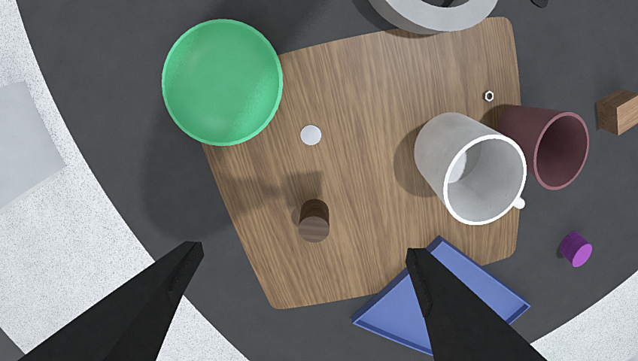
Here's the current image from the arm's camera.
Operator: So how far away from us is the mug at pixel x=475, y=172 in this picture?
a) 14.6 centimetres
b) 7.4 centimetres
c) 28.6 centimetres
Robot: c
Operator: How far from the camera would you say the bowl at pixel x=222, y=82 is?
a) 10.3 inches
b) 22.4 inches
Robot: a
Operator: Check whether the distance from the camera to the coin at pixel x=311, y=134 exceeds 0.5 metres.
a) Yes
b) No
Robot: b
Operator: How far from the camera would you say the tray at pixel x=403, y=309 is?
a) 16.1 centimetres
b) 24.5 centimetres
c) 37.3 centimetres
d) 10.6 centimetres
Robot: c
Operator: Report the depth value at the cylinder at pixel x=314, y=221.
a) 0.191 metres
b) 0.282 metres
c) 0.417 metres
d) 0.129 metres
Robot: b
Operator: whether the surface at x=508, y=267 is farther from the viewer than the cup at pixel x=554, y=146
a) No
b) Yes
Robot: b
